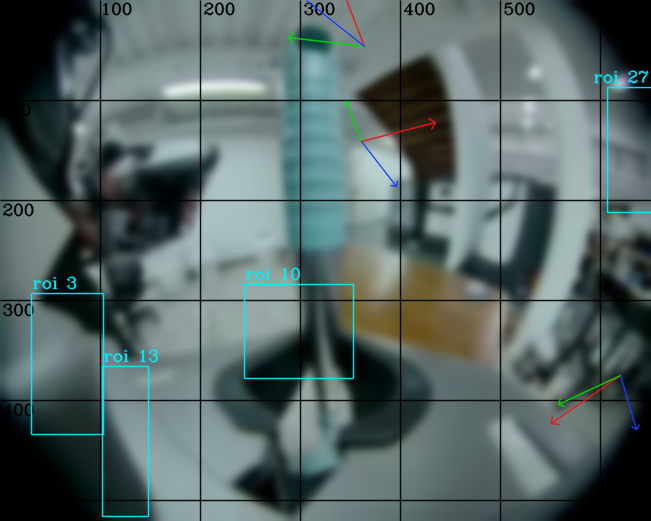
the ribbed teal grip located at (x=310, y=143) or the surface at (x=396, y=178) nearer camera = the ribbed teal grip located at (x=310, y=143)
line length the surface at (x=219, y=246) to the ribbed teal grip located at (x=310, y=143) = 318 centimeters
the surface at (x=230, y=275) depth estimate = 234 centimeters
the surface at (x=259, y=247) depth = 238 centimeters
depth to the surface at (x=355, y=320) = 42 centimeters
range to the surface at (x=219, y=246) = 253 centimeters
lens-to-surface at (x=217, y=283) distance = 209 centimeters
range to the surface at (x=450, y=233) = 171 centimeters
